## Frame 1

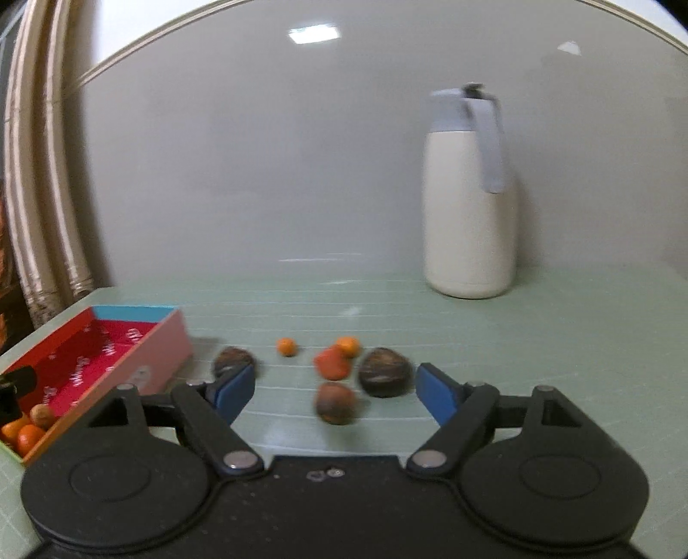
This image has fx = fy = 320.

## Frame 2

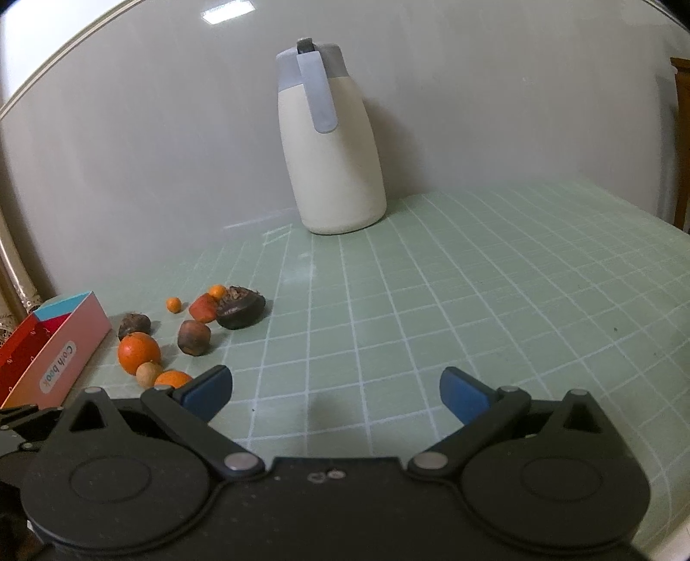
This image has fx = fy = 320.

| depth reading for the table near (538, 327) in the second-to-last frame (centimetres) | 30.3 |
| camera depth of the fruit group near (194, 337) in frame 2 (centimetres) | 25.2 |
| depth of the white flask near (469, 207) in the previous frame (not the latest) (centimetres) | 33.6 |
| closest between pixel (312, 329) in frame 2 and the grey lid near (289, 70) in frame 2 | pixel (312, 329) in frame 2 |
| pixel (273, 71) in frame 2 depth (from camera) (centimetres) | 42.1 |
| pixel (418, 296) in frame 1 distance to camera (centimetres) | 41.0 |
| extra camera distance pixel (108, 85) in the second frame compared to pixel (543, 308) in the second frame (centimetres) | 17.5 |
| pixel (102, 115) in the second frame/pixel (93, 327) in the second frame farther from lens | pixel (102, 115) in the second frame |
